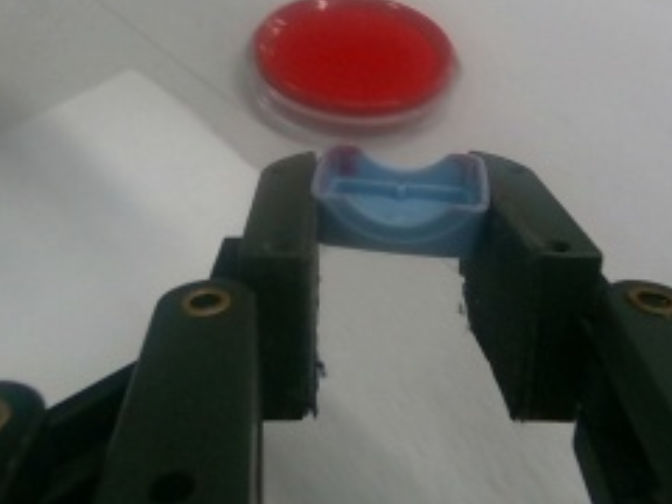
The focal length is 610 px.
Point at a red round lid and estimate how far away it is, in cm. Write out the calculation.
Pixel: (354, 51)
Opposite edges: (256, 56), (452, 56)
Size in the image = 452 − 256 = 196 px
Real size ≈ 7.3 cm
Depth = focal length × real size ÷ size in the image = 610 × 7.3 ÷ 196 = 22.7 cm
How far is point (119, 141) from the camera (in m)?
0.20
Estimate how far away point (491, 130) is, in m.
0.22
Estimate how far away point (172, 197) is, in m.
0.19
